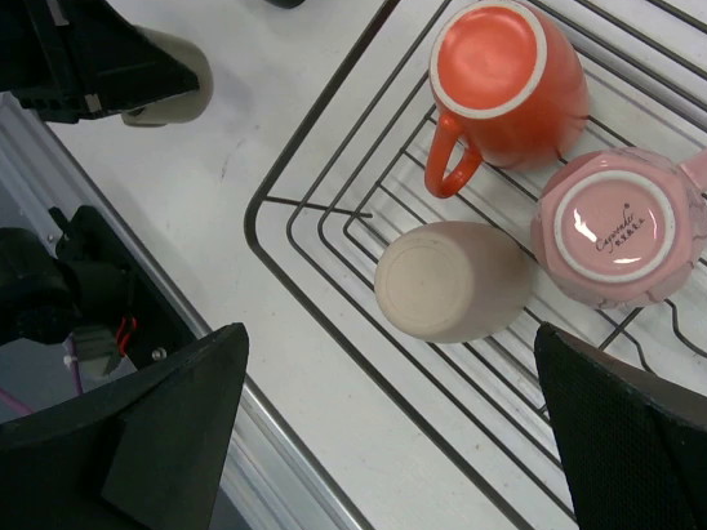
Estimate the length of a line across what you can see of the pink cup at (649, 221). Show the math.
Physical span ≈ 6.8 cm
Opposite edges: (638, 148), (661, 300)
Span in the image = sqrt((661 - 638)^2 + (300 - 148)^2) = 154 px
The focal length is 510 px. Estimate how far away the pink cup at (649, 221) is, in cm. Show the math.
Depth = focal length * physical span / span in the image = 510 * 6.8 / 154 = 22.5 cm
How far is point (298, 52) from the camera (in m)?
0.43
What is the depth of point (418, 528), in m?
0.39
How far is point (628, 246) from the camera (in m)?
0.21
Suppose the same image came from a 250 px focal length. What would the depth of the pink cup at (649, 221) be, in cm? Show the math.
Depth = focal length * physical span / span in the image = 250 * 6.8 / 154 = 11.0 cm
